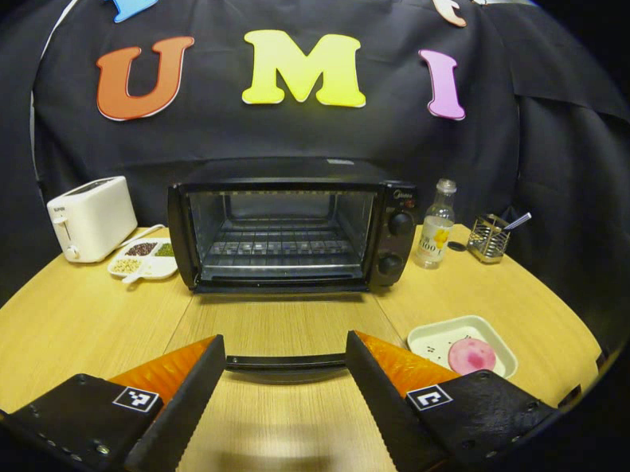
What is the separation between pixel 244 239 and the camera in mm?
439

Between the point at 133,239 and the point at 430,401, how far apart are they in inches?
24.22

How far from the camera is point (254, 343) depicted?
0.931ft

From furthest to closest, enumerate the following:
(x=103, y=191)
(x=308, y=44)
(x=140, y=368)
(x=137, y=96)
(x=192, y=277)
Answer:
(x=308, y=44) → (x=137, y=96) → (x=103, y=191) → (x=192, y=277) → (x=140, y=368)

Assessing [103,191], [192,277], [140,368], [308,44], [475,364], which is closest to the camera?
[140,368]

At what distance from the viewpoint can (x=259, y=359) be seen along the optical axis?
229mm

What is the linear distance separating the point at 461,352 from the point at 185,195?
41.6 cm

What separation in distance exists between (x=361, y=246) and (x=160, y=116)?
0.619 m

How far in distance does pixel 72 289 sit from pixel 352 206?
1.738 ft

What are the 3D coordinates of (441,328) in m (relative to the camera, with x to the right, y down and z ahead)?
(0.179, 0.144, 0.301)

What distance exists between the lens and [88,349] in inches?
7.83

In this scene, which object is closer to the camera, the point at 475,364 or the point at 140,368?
the point at 140,368

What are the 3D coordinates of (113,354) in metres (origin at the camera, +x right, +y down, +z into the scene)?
(-0.247, 0.175, 0.210)

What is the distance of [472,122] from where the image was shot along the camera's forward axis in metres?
0.682

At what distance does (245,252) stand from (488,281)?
47.3cm

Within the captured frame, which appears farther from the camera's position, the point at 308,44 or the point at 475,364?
the point at 308,44

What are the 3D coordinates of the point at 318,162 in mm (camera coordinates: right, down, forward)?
(9, -152, 448)

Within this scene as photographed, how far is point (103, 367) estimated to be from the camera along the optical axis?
186 millimetres

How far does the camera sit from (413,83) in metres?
0.613

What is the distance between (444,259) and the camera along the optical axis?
49.8 centimetres

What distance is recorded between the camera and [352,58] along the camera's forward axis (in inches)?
22.15

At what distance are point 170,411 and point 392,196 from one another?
323mm

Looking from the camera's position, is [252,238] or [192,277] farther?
[252,238]
